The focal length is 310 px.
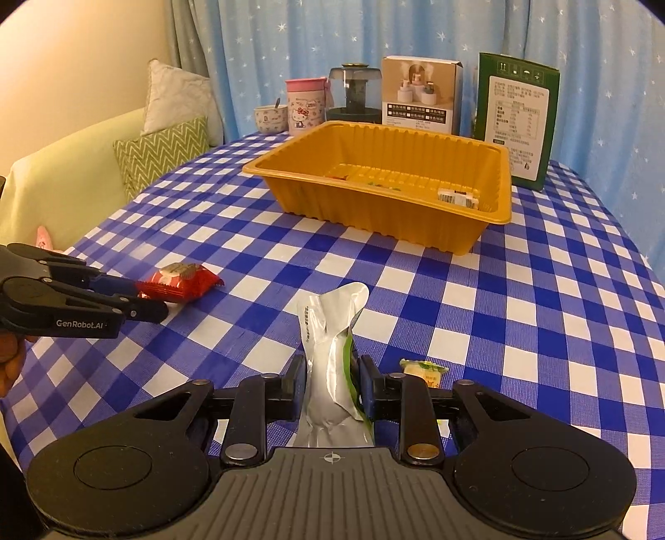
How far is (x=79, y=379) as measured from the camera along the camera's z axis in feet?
0.612

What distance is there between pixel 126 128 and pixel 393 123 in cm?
119.4

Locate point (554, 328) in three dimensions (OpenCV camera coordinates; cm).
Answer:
(18.2, 3.3, 20.4)

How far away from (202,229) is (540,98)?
0.500 meters

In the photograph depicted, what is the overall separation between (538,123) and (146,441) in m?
0.522

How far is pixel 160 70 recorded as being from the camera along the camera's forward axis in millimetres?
986

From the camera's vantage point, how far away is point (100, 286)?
0.220 meters

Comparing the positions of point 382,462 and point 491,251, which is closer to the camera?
point 382,462

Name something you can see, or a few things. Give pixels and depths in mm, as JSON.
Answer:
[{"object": "silver pouch", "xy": [331, 353], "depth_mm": 133}]

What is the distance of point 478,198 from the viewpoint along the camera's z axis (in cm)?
36.1

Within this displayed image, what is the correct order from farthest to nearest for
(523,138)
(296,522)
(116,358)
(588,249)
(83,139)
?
(83,139), (523,138), (588,249), (116,358), (296,522)

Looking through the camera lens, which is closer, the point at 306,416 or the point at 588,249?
the point at 306,416

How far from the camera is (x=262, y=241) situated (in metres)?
0.316

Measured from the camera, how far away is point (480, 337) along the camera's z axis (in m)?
0.208

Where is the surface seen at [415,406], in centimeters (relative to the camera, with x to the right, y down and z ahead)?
(2.2, 3.1, 7.5)

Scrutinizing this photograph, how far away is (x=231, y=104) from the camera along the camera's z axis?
118.3 cm

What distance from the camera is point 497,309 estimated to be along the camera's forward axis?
0.227 metres

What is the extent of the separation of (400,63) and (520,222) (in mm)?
349
